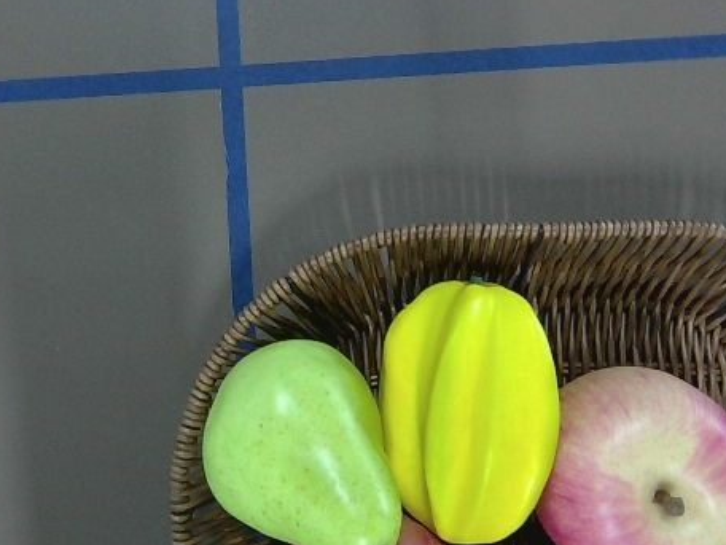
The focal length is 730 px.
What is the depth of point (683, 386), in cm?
27.3
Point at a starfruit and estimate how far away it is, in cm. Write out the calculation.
Location: (473, 407)
Edges: (470, 281), (470, 544)
Size in the image = 544 - 281 = 263 px
Physical size ~ 9.9 cm
Depth = focal length * physical size / size in the image = 730 * 9.9 / 263 = 27.5 cm
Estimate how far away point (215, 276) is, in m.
0.34
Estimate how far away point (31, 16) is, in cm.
33.9
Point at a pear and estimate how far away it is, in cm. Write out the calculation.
Location: (295, 454)
Edges: (207, 482), (382, 440)
Size in the image = sqrt((382 - 207)**2 + (482 - 440)**2) = 180 px
Physical size ~ 6.8 cm
Depth = focal length * physical size / size in the image = 730 * 6.8 / 180 = 27.6 cm
